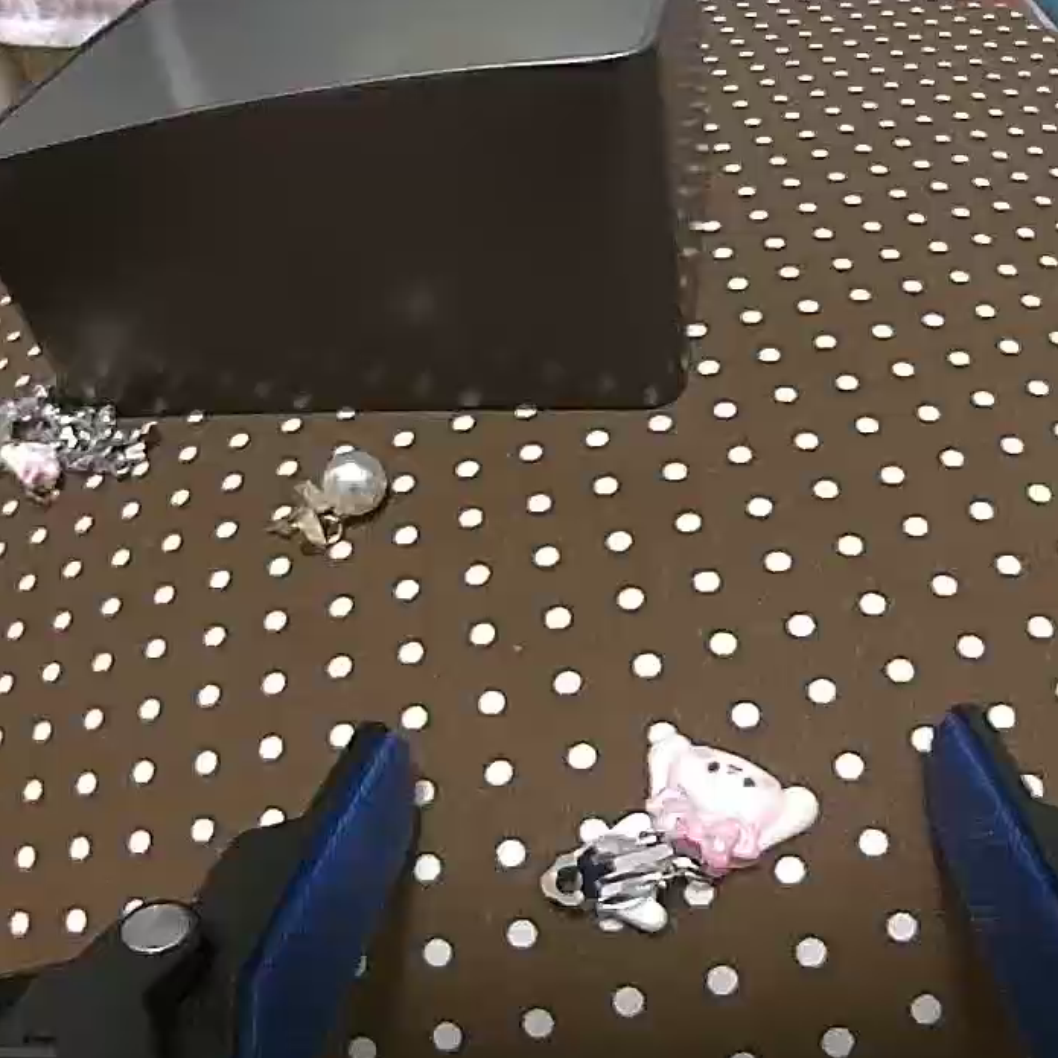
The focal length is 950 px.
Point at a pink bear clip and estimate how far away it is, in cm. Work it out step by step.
Pixel: (716, 804)
Opposite edges: (649, 779), (782, 843)
Apparent size = sqrt((782 - 649)^2 + (843 - 779)^2) = 148 px
Actual size: about 2.0 cm
Depth = focal length * actual size / apparent size = 950 * 2.0 / 148 = 12.8 cm
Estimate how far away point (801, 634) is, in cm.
14.1
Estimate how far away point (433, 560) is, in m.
0.156
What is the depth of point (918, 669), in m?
0.135
